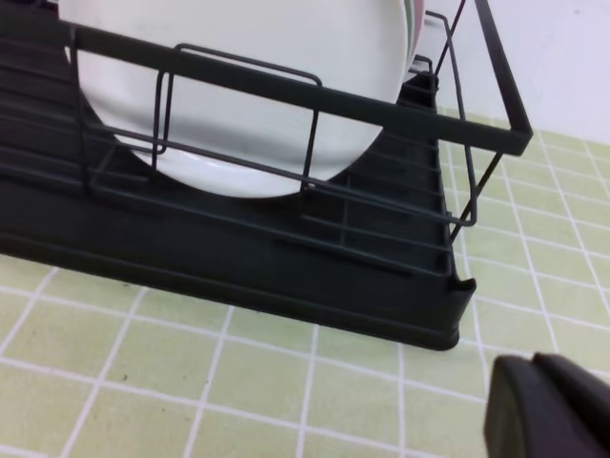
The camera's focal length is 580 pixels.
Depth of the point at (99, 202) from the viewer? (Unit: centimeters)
About 33.4 cm from the camera.
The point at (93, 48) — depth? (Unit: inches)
That's 10.0 in.
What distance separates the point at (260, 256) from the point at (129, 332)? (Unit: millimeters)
They're about 84 mm apart.
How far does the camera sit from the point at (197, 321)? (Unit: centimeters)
Its depth is about 29.9 cm.
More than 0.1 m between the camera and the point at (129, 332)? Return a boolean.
True
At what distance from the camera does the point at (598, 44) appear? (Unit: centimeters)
50.7 cm or so.
